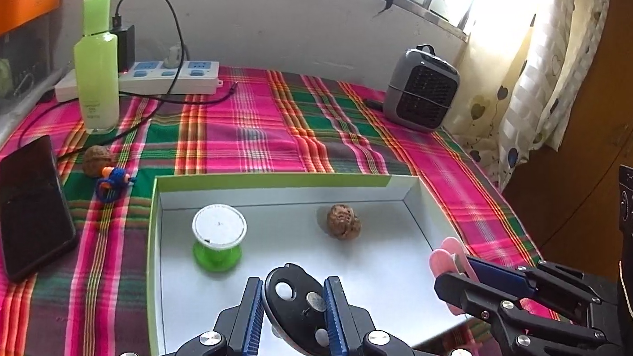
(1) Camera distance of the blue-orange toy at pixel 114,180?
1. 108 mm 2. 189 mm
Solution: 2
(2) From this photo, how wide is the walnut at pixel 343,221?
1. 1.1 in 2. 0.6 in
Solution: 1
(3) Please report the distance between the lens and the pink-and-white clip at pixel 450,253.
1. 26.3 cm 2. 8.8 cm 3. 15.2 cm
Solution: 3
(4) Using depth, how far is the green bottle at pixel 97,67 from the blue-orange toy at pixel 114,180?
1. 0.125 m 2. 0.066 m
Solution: 1
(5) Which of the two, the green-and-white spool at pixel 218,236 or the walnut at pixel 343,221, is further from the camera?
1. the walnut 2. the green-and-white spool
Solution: 1
